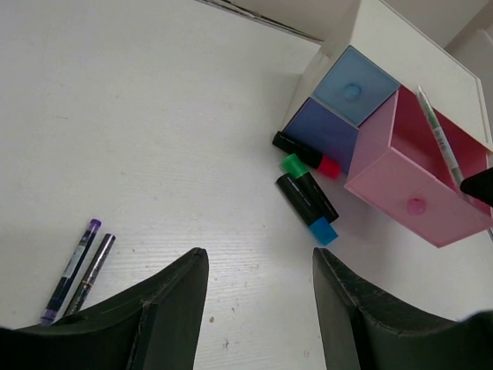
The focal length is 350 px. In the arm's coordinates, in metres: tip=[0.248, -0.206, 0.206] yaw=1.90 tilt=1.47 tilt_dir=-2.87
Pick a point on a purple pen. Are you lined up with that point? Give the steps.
Purple pen: pixel (57, 298)
Going straight down, the gripper lands at: (160, 344)
Offset right in the image ≈ -0.086 m
Offset up in the image ≈ 0.025 m
Image right, in the arm's axes = (cos(yaw), sin(yaw)) = (cos(1.90), sin(1.90)) = (-0.323, 0.946)
Image up, in the arm's axes = (-sin(yaw), cos(yaw)) = (-0.946, -0.323)
Move = offset right × image right + offset up × image up = -0.086 × (-0.323, 0.946) + 0.025 × (-0.946, -0.323) = (0.004, -0.089) m
Goal = tip + move = (0.248, -0.206) + (0.004, -0.089) = (0.252, -0.295) m
Distance to move = √(0.004² + (-0.089)²) = 0.089 m
Lined up (within 0.02 m)? 0.089 ≥ 0.02, so no
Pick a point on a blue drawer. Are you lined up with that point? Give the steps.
Blue drawer: pixel (355, 86)
Going straight down, the gripper lands at: (160, 344)
Offset right in the image ≈ 0.150 m
Offset up in the image ≈ 0.276 m
Image right, in the arm's axes = (cos(yaw), sin(yaw)) = (cos(1.90), sin(1.90)) = (-0.323, 0.946)
Image up, in the arm's axes = (-sin(yaw), cos(yaw)) = (-0.946, -0.323)
Move = offset right × image right + offset up × image up = 0.150 × (-0.323, 0.946) + 0.276 × (-0.946, -0.323) = (-0.310, 0.053) m
Goal = tip + move = (0.248, -0.206) + (-0.310, 0.053) = (-0.062, -0.153) m
Distance to move = √((-0.310)² + 0.053²) = 0.314 m
Lined up (within 0.02 m)? 0.314 ≥ 0.02, so no
